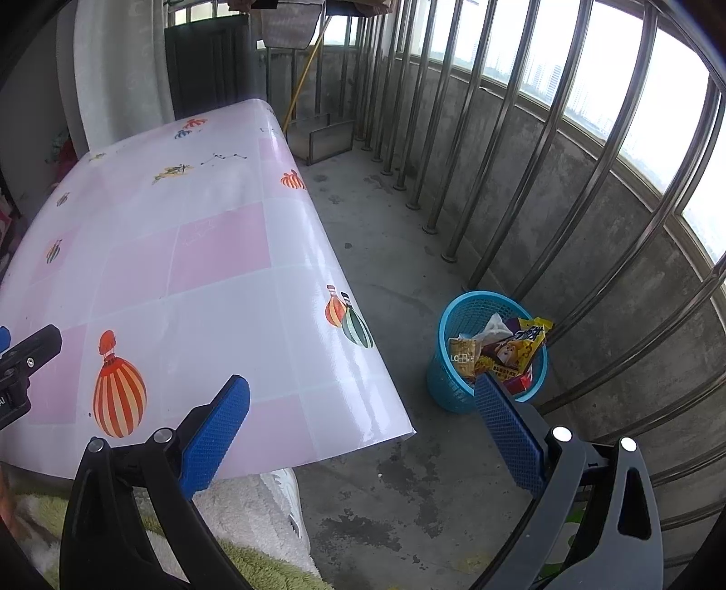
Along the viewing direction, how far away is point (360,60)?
119.4 cm
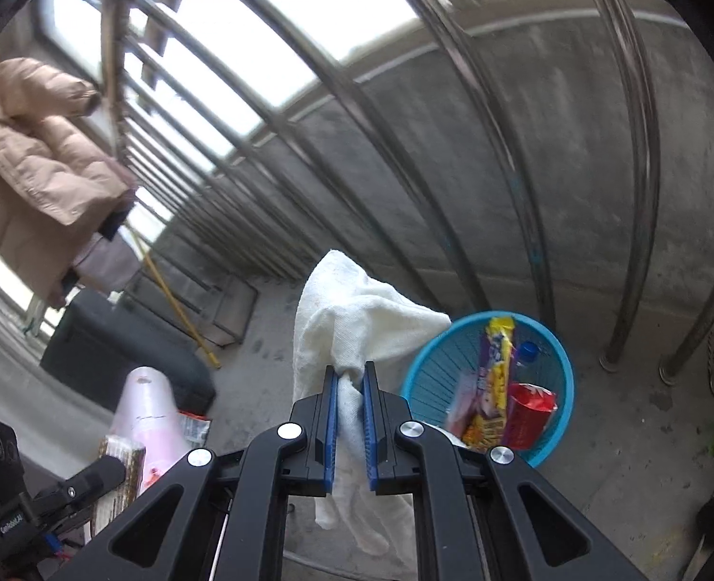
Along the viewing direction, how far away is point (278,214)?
84.5 cm
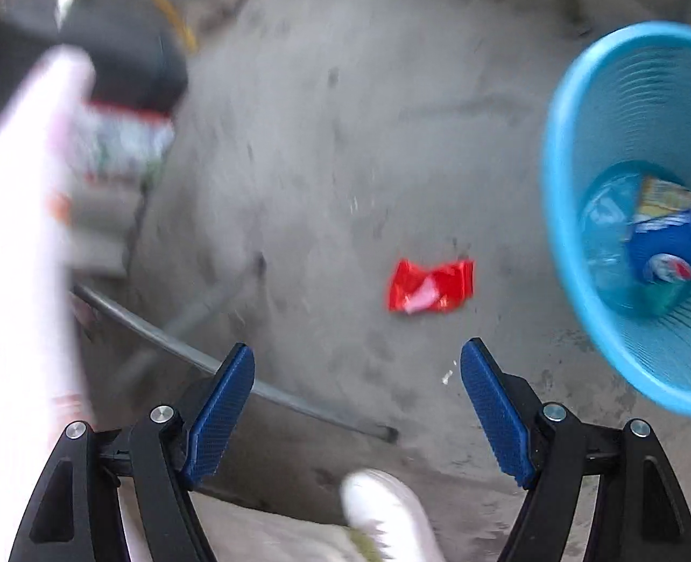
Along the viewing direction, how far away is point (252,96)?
62.9 cm
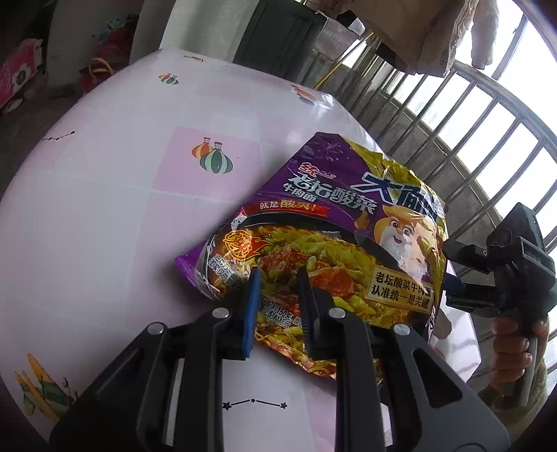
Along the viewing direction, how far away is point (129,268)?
10.0 cm
